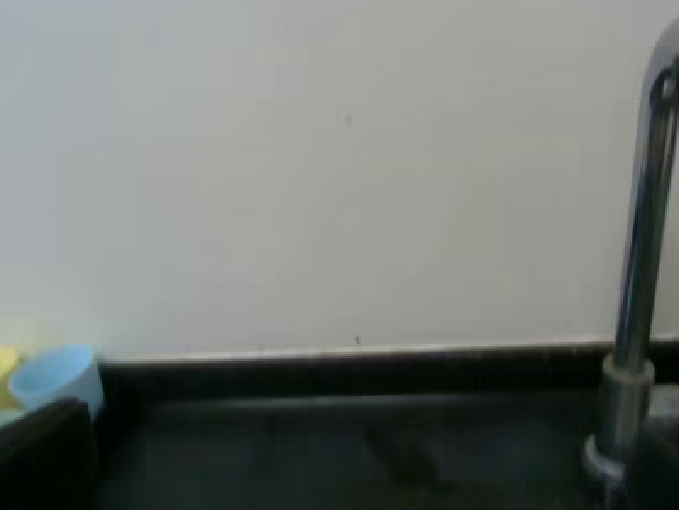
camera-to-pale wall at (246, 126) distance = 47.3 centimetres.
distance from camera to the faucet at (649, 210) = 35.6 centimetres.
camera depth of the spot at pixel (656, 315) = 51.3 centimetres.
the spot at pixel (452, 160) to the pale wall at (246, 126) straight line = 17.8 centimetres.
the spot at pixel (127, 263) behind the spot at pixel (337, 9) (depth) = 13.3 centimetres.
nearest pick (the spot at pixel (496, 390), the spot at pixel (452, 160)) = The spot at pixel (452, 160).
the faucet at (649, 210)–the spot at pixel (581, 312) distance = 18.2 centimetres.
